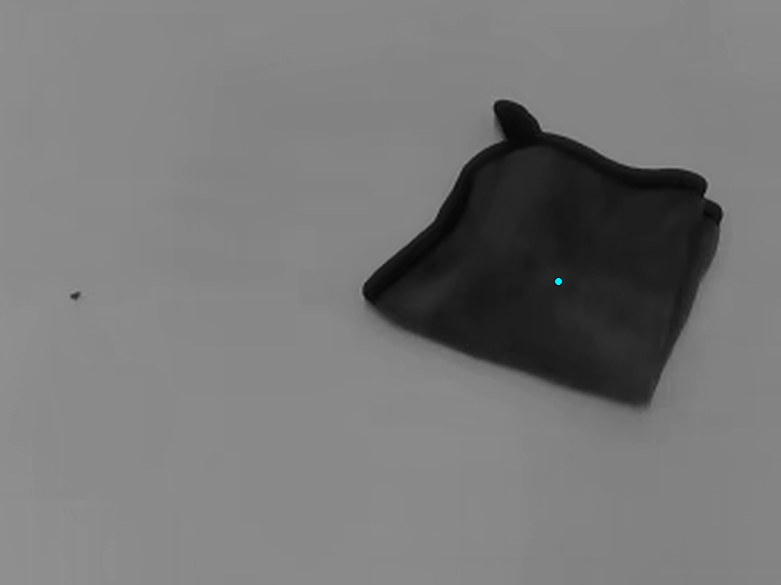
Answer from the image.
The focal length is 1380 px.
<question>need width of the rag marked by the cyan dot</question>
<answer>4.6 inches</answer>
